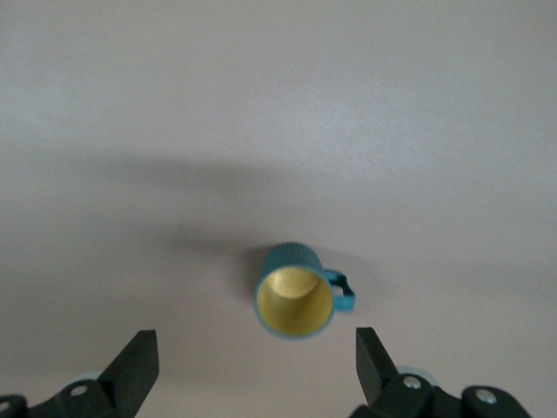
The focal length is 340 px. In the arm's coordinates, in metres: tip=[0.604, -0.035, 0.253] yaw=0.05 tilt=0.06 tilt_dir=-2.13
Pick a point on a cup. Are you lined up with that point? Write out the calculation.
Cup: pixel (294, 300)
Where the gripper would land: (276, 224)
Error right in the picture ≈ 0.022 m
Error up in the picture ≈ -0.097 m
Picture right, in the arm's axes = (cos(yaw), sin(yaw)) = (cos(0.05), sin(0.05)) = (0.999, 0.050)
Picture up, in the arm's axes = (-sin(yaw), cos(yaw)) = (-0.050, 0.999)
Move = error right × picture right + error up × picture up = 0.022 × (0.999, 0.050) + (-0.097) × (-0.050, 0.999) = (0.027, -0.096) m
Target = tip + move = (0.604, -0.035) + (0.027, -0.096) = (0.631, -0.131) m
Length of the move = √(0.027² + (-0.096)²) = 0.100 m
Lined up (within 0.02 m)? 0.100 ≥ 0.02, so no
